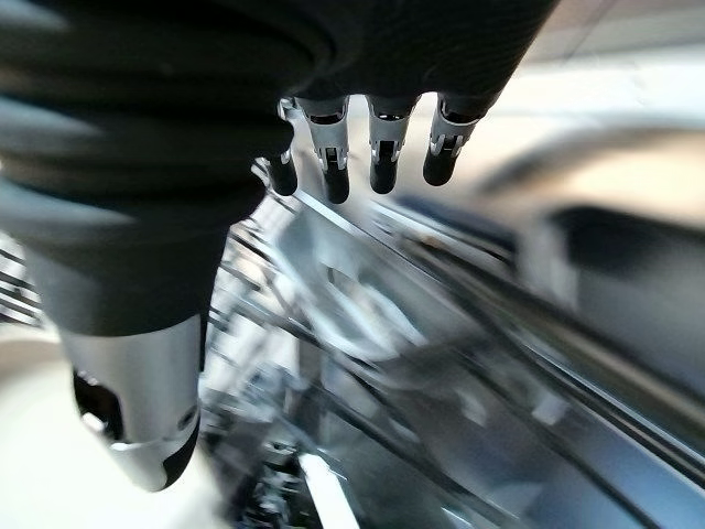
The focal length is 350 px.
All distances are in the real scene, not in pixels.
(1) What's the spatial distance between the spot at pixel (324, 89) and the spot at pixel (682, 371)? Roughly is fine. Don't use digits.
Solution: Twenty centimetres
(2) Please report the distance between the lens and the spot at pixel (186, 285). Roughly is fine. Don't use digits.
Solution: Six centimetres
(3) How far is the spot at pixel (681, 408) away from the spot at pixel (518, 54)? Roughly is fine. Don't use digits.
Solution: Seventeen centimetres
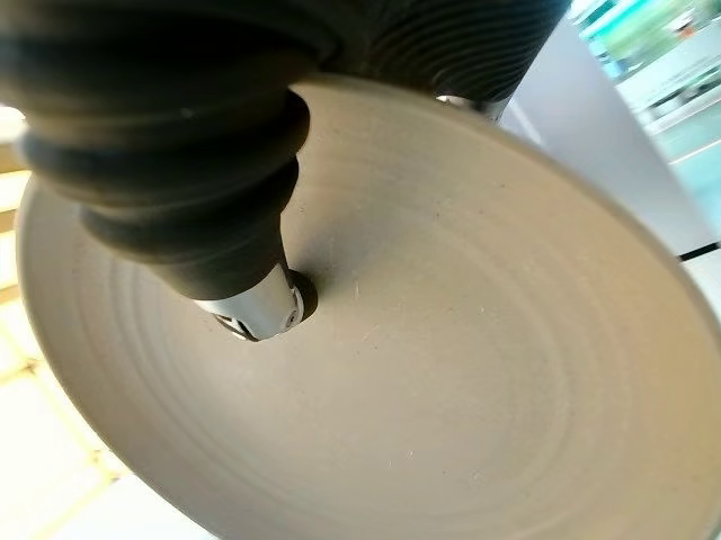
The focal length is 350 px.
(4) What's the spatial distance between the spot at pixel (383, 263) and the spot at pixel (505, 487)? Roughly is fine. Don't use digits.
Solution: Nine centimetres
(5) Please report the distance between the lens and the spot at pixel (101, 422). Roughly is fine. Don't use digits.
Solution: Fifteen centimetres
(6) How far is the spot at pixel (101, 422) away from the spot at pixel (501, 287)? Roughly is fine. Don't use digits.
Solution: Seventeen centimetres
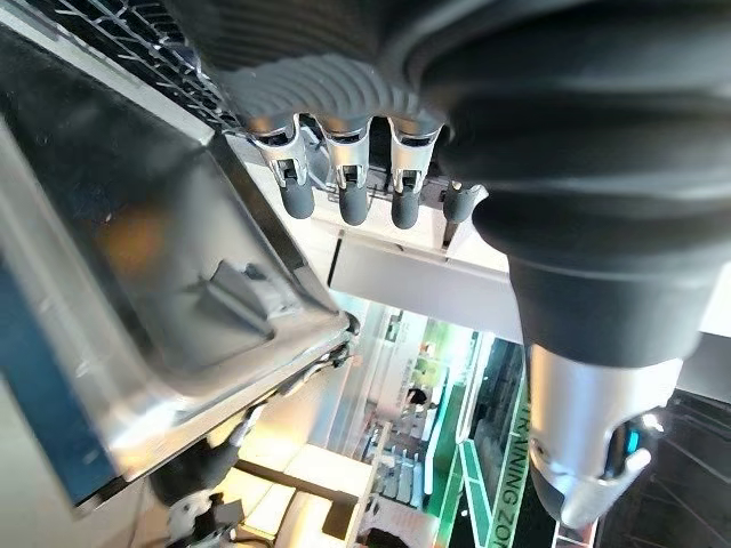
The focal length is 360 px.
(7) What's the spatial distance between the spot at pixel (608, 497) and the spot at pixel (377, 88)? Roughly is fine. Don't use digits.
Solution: Ten centimetres
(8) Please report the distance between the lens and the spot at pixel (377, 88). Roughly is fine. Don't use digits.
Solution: Seven centimetres
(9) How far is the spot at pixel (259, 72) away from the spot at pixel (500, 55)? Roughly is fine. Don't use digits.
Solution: Five centimetres
